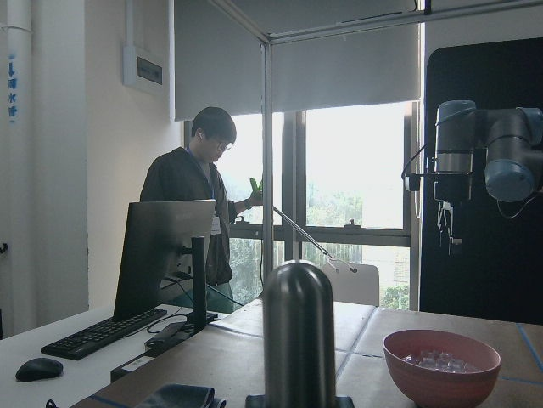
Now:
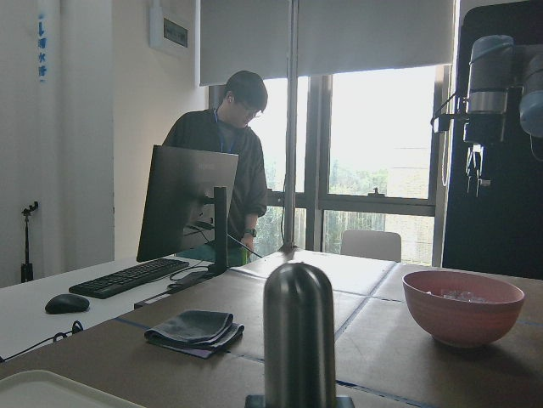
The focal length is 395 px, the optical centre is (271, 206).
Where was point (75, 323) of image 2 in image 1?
[49, 402]
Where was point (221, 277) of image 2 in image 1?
[200, 335]
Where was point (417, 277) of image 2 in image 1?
[397, 338]
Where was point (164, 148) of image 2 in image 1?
[140, 204]
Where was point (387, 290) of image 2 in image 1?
[368, 343]
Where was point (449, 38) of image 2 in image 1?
[416, 76]
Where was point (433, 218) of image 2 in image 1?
[408, 250]
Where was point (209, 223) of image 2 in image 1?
[187, 273]
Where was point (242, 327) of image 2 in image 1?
[224, 403]
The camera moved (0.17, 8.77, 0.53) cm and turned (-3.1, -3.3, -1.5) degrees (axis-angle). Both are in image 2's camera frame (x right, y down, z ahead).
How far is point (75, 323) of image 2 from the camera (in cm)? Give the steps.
In image 1: (49, 402)
Lens distortion: small
With the camera's turn undone = (49, 402) rotated by (3.1, 3.3, 1.5) degrees = (78, 366)
Parallax in y = 366 - 323 = 43 px
Pixels from centre = 366 - 206 = 160 px
Depth = (focal length * move down - pixels from centre * move ahead) / parallax = (395 * 8.77 - 160 * 0.53) / 43 = (3464.15 - 84.8) / 43 = 3379.35 / 43 = 78.6 cm
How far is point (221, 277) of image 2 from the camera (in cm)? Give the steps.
In image 1: (200, 335)
Lens distortion: small
With the camera's turn undone = (200, 335) rotated by (3.1, 3.3, 1.5) degrees = (221, 309)
Parallax in y = 309 - 277 = 32 px
Pixels from centre = 309 - 206 = 103 px
Depth = (focal length * move down - pixels from centre * move ahead) / parallax = (395 * 8.77 - 103 * 0.53) / 32 = (3464.15 - 54.59) / 32 = 3409.56 / 32 = 106.5 cm
